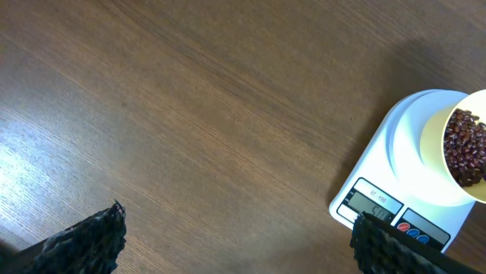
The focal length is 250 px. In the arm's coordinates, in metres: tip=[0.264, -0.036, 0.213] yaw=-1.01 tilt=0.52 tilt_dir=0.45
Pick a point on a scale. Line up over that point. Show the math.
Scale: at (392, 189)
Where the gripper would land: (231, 174)
Offset right in the picture ~ 0.202 m
Offset up in the picture ~ -0.017 m
Picture right, in the arm's axes = (cos(yaw), sin(yaw)) = (cos(-1.01), sin(-1.01)) = (0.532, -0.847)
Picture up, in the arm's axes = (-sin(yaw), cos(yaw)) = (0.847, 0.532)
Move = offset right * picture right + offset up * picture up = 0.202 * (0.532, -0.847) + (-0.017) * (0.847, 0.532) = (0.093, -0.180) m
Goal = tip + move = (0.264, -0.036) + (0.093, -0.180) = (0.357, -0.216) m
Distance to move = sqrt(0.093**2 + (-0.180)**2) = 0.203 m
Lined up before the move (within 0.02 m)? 0.203 >= 0.02, so no
